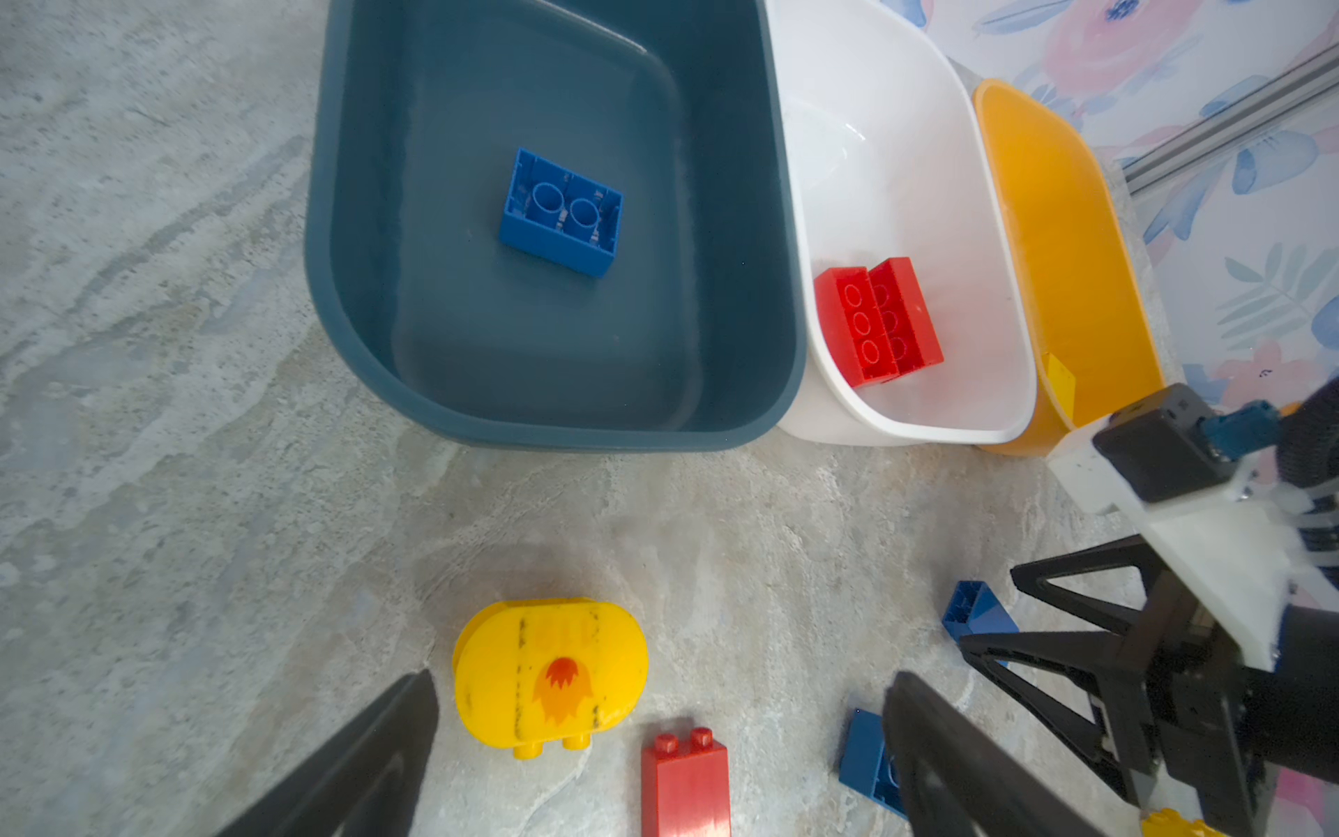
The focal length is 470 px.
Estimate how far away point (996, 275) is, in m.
0.274
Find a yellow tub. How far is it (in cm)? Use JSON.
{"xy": [1095, 353], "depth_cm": 36.0}
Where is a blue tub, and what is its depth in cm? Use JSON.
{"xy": [509, 350], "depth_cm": 19.9}
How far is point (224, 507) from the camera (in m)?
0.152
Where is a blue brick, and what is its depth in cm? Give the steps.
Position in the image: (560, 213)
Endpoints: (507, 194), (617, 235)
Span in the image = sqrt((617 - 507)^2 + (235 - 194)^2) = 117 px
Actual span: about 4.9 cm
Distance from the camera = focal length * actual span / span in the image = 470 * 4.9 / 117 = 19.7 cm
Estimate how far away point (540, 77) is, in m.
0.234
